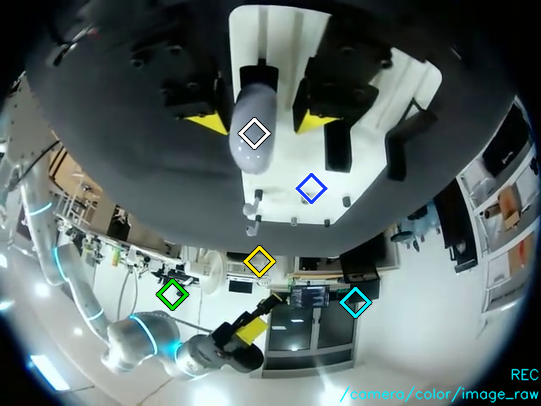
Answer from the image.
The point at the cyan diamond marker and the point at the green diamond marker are 2.85 m apart.
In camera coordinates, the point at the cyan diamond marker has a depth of 2.09 m.
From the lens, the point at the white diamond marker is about 0.08 m away.
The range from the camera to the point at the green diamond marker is 2.29 m.
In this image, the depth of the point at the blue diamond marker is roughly 0.21 m.
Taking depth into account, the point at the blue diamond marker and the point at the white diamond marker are 0.15 m apart.
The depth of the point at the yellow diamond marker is 2.40 m.
